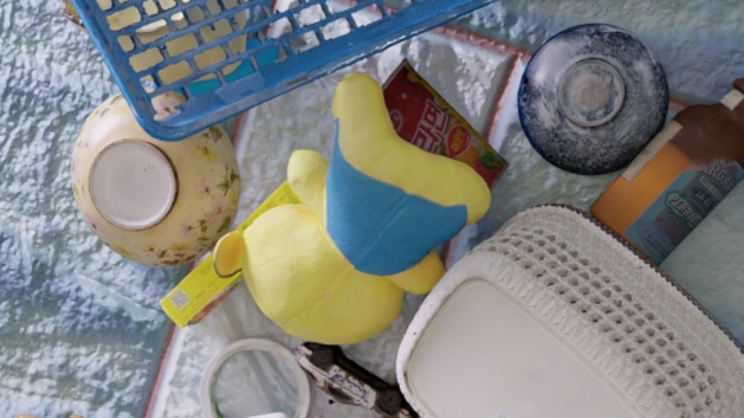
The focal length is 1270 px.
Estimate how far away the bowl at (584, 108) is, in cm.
94.7
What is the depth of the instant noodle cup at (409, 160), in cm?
96.3
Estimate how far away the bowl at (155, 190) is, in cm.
101.4
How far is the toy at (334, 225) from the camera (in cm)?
93.2
